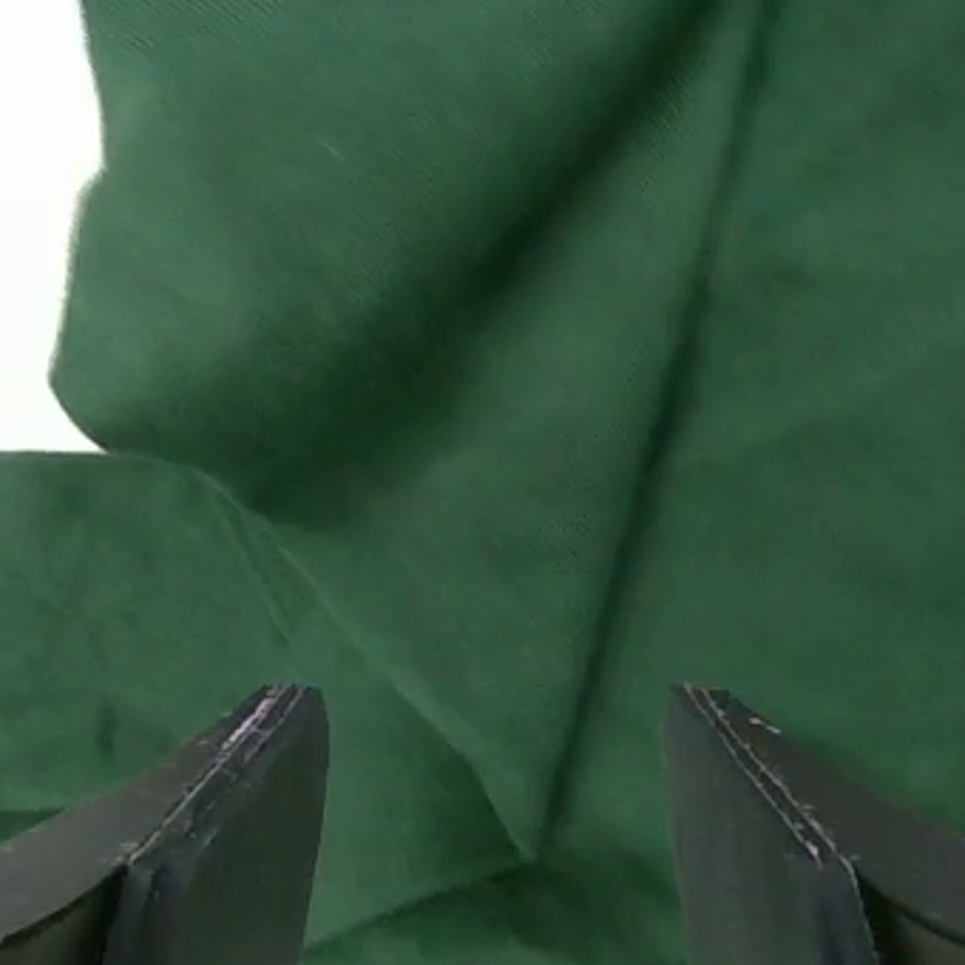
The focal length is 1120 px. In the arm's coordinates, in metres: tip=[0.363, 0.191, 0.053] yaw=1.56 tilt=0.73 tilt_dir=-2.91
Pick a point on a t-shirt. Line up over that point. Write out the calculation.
T-shirt: at (622, 288)
Where the gripper would land: (515, 679)
Error right in the picture ≈ 0.015 m
Error up in the picture ≈ 0.055 m
Picture right, in the arm's axes = (cos(yaw), sin(yaw)) = (cos(1.56), sin(1.56)) = (0.011, 1.000)
Picture up, in the arm's axes = (-sin(yaw), cos(yaw)) = (-1.000, 0.011)
Move = error right * picture right + error up * picture up = 0.015 * (0.011, 1.000) + 0.055 * (-1.000, 0.011) = (-0.055, 0.016) m
New position = tip + move = (0.363, 0.191) + (-0.055, 0.016) = (0.308, 0.207) m
Distance to move = sqrt((-0.055)^2 + 0.016^2) = 0.057 m
Lined up before the move (within 0.02 m)? 0.057 >= 0.02, so no
